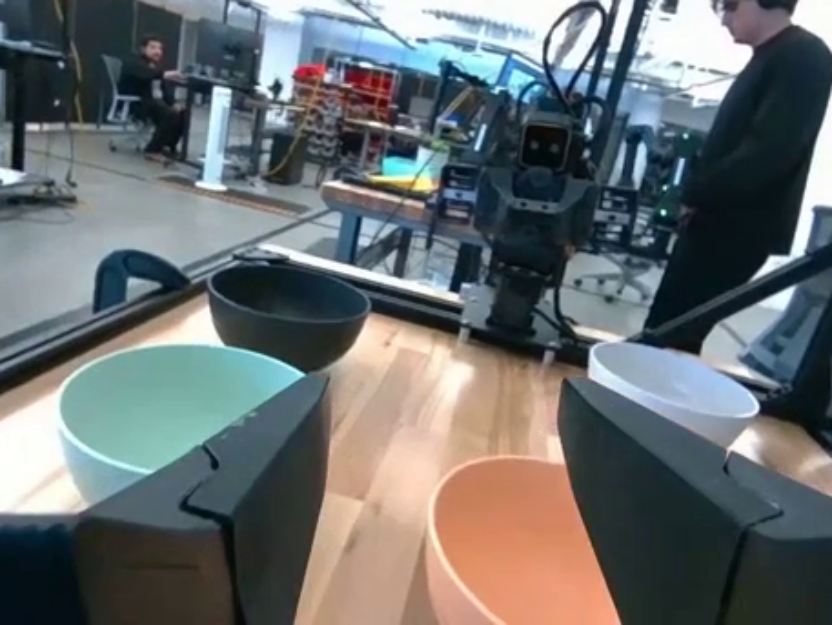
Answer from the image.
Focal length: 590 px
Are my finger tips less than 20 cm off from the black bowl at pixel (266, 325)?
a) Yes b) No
b
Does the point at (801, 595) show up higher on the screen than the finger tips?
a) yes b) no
b
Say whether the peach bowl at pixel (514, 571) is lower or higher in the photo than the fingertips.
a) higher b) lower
b
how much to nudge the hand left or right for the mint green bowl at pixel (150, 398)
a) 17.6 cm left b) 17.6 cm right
a
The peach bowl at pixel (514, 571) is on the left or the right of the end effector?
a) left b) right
b
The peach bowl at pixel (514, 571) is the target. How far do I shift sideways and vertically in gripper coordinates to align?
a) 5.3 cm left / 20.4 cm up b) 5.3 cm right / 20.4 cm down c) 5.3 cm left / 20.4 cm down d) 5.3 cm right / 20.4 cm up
b
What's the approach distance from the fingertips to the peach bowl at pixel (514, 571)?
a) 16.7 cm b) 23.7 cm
a
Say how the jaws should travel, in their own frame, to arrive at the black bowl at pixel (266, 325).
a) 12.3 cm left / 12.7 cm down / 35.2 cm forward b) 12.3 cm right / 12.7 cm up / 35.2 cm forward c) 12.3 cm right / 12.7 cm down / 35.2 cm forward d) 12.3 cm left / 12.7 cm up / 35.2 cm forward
a
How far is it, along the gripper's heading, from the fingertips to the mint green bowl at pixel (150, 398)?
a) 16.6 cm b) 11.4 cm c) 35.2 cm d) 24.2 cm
d
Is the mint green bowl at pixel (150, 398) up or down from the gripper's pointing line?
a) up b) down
b
